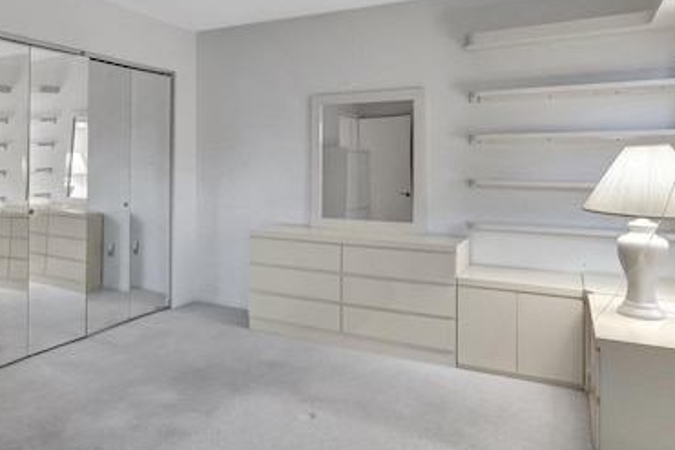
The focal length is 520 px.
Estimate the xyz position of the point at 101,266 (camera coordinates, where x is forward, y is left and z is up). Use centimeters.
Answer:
(402, 188, -32)

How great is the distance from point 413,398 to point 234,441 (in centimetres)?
110

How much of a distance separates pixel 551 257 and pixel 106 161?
3.34 metres

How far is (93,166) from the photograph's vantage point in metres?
3.82

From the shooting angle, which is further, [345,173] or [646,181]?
[345,173]

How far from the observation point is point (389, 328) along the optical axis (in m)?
3.82

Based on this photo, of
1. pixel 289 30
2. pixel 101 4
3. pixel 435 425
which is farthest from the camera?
pixel 289 30

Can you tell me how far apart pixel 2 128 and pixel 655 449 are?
383cm

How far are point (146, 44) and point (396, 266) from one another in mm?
2764

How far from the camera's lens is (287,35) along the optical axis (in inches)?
174

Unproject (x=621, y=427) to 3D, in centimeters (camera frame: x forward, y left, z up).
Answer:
(247, -117, -83)

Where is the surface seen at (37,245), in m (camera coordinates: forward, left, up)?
(3.45, 2.09, -0.14)

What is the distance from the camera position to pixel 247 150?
15.4ft

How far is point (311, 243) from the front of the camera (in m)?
4.00

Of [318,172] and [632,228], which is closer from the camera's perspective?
[632,228]

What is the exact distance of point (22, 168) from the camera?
3.28 meters

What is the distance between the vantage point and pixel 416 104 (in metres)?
4.01

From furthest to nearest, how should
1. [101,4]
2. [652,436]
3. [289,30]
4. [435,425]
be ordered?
[289,30] > [101,4] > [435,425] > [652,436]

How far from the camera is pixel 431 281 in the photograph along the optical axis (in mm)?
3658

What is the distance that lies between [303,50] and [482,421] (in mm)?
3058

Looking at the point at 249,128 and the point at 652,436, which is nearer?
the point at 652,436

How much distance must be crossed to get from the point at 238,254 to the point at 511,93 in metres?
2.69

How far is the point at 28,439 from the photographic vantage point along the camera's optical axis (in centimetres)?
250
